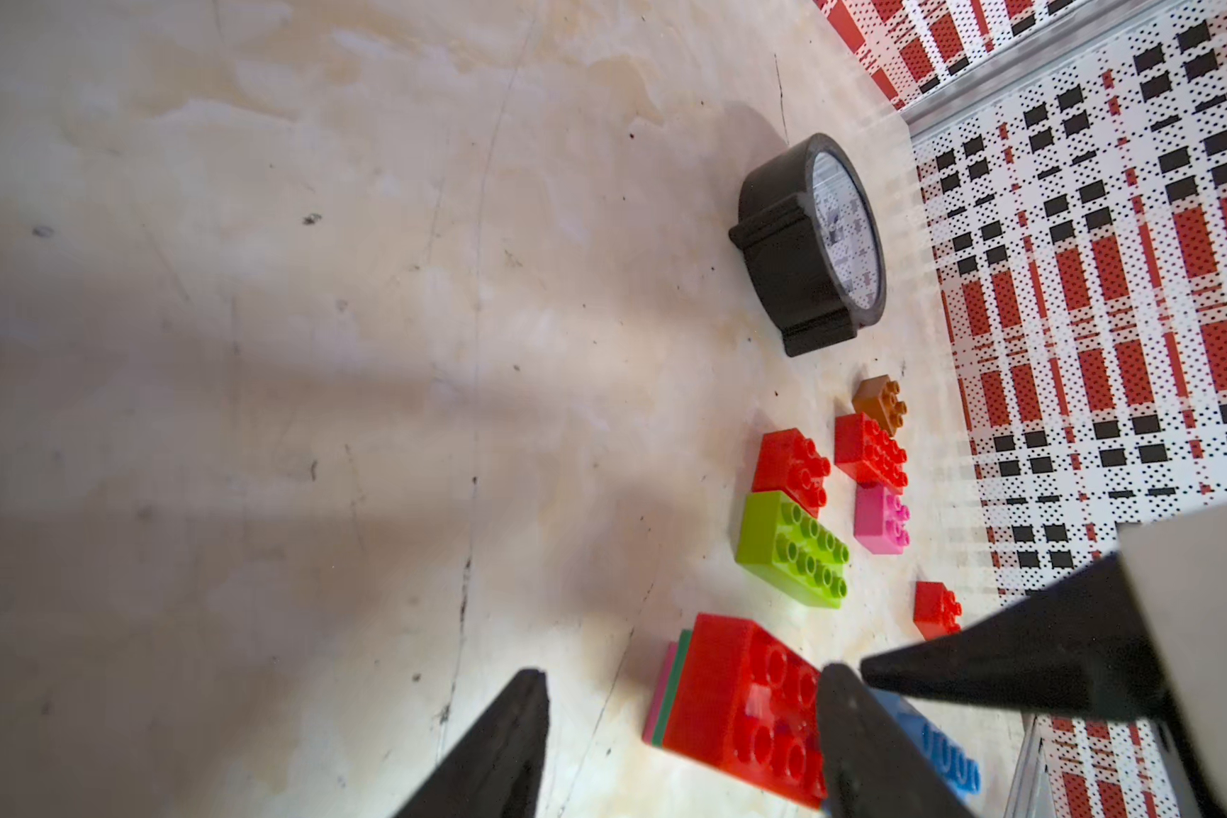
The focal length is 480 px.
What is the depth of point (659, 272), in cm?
20.7
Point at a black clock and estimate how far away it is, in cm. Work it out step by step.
Position in the image: (803, 234)
Endpoints: (771, 160), (856, 336)
Size in the image = sqrt((856 - 771)**2 + (336 - 160)**2) = 195 px
Physical size ~ 10.0 cm
Distance = focal length * physical size / size in the image = 480 * 10.0 / 195 = 24.6 cm
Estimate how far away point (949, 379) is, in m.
0.557
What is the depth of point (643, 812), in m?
0.156
